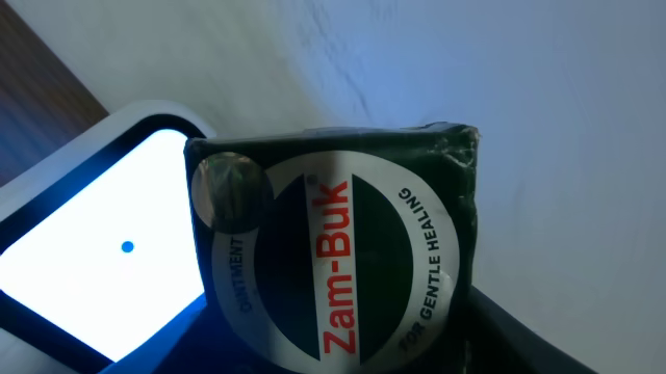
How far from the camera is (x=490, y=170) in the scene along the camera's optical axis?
0.182 m

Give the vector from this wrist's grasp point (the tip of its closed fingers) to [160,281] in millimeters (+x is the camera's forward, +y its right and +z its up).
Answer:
(28, -62, 0)

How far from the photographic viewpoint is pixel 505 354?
0.057 metres

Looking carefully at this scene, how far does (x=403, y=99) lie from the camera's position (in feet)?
0.559

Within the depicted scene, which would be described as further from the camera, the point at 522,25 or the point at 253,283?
the point at 522,25

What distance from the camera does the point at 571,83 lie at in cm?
15.3

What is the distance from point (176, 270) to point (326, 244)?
7.8cm

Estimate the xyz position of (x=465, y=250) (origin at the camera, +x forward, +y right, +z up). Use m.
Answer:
(0.077, 0.031, -0.015)

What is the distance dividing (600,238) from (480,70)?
0.407 feet

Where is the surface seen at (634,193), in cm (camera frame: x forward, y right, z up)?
(17.4, 15.8, -0.4)

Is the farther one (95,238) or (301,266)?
(95,238)

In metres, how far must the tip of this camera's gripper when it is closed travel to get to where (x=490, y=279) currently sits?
0.169

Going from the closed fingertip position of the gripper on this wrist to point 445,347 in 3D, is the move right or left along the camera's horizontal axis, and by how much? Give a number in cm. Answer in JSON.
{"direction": "right", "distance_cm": 2.8}

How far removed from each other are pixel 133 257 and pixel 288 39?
119mm

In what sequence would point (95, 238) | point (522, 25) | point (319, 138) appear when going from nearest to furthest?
point (319, 138)
point (95, 238)
point (522, 25)

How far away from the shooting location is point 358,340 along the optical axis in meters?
0.080

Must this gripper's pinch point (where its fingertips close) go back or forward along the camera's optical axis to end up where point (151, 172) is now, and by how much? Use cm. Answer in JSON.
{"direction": "forward", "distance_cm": 3.3}

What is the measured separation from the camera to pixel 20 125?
17.1cm

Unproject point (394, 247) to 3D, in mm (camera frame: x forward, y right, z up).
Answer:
(77, 15, -14)

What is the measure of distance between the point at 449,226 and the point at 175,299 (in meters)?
0.103

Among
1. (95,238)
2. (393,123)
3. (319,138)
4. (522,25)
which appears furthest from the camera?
(393,123)

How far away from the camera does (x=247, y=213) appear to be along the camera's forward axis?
0.245 ft

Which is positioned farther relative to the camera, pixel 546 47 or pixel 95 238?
pixel 546 47

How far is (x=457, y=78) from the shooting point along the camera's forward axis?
0.161 meters

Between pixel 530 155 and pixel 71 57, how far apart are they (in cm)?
26.4

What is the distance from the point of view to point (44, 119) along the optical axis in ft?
0.592
